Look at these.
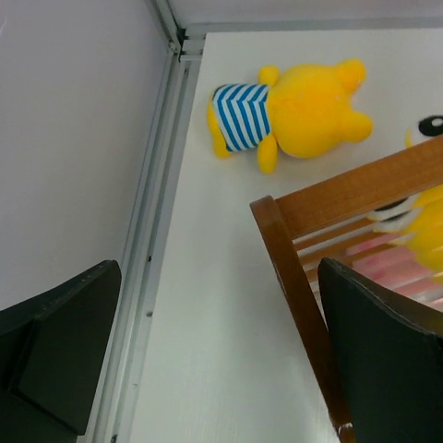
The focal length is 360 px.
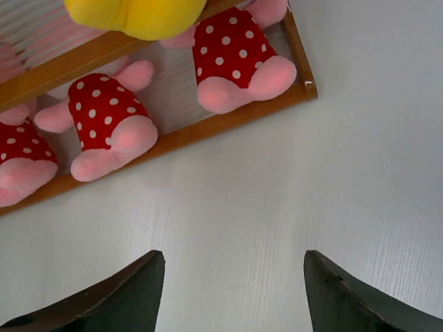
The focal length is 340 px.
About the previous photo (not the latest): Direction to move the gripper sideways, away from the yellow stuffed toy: left.
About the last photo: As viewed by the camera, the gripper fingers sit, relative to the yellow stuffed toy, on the right.
